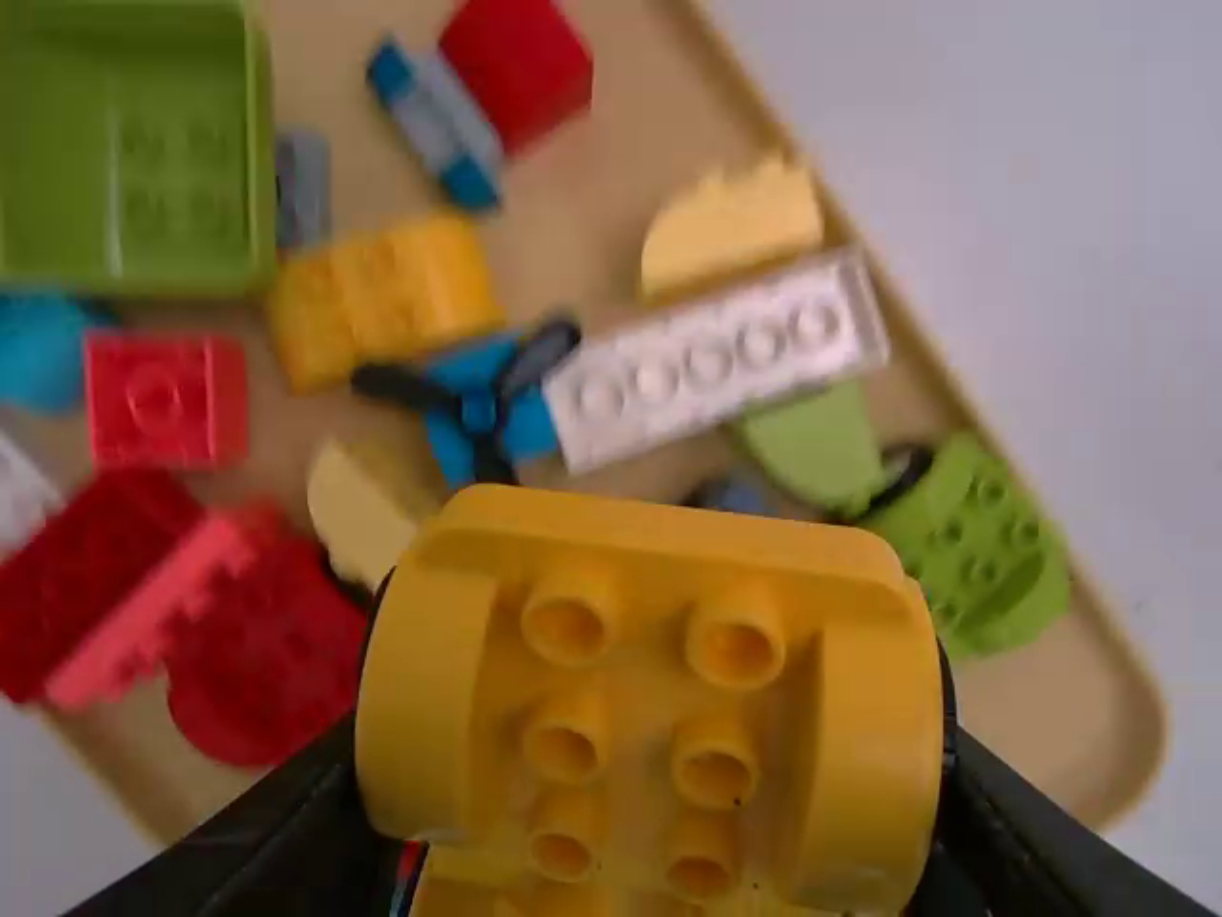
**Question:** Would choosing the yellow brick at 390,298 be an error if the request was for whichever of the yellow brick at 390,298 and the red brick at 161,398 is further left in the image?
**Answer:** yes

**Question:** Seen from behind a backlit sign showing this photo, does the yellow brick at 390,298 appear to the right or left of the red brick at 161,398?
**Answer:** left

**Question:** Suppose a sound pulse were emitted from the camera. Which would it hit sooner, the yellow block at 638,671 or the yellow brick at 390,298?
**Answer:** the yellow block

